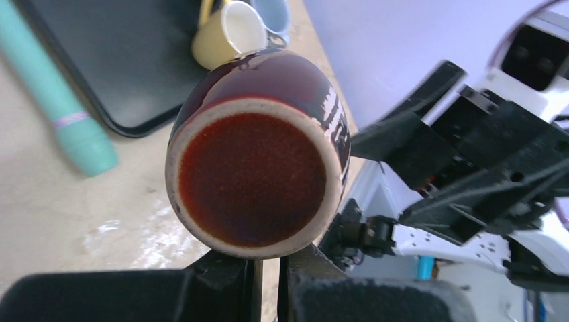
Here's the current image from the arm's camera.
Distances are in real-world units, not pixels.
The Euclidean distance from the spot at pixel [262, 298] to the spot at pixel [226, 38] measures 37.3 cm.
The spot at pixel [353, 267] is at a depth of 74.2 cm.
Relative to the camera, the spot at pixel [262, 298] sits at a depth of 8.8 cm.
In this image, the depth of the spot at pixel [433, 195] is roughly 18.4 cm.
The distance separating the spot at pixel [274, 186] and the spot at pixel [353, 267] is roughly 73.3 cm.
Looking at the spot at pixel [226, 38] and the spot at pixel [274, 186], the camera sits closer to the spot at pixel [274, 186].
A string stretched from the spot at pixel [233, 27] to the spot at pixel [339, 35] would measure 35.1 cm.
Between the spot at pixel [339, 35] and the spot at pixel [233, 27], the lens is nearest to the spot at pixel [233, 27].
